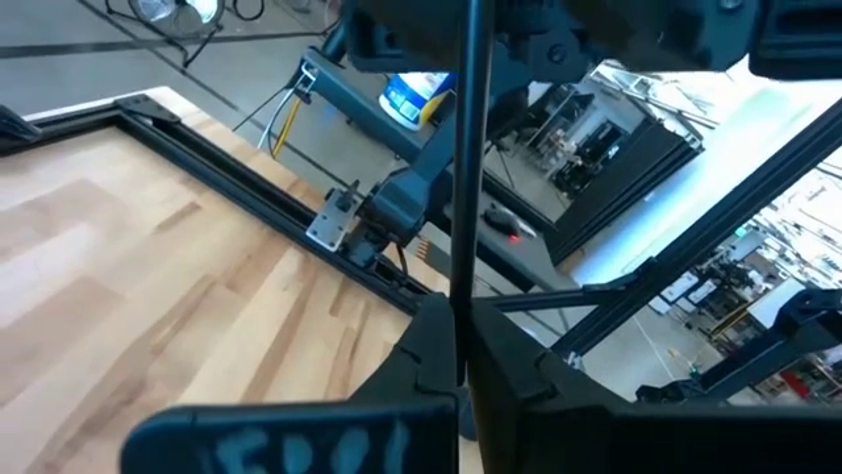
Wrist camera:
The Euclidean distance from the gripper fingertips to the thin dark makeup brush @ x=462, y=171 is 0.039 m.
